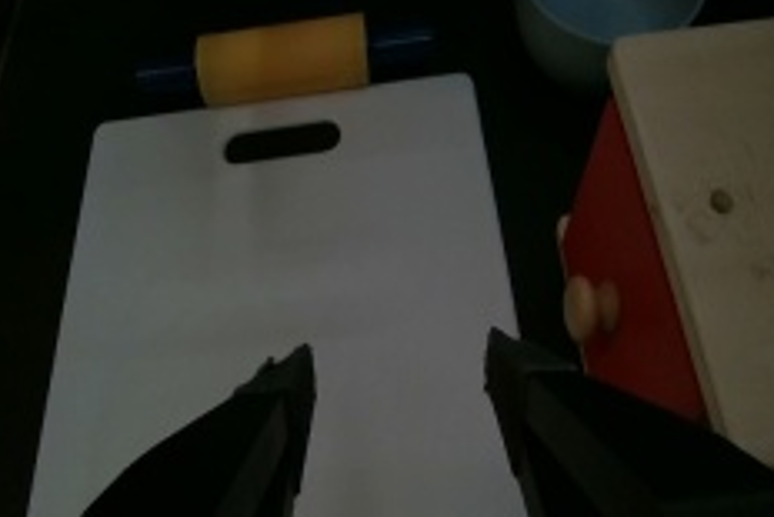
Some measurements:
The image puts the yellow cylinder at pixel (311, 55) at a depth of 33.5 centimeters.
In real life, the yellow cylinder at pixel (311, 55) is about 10.7 centimeters long.
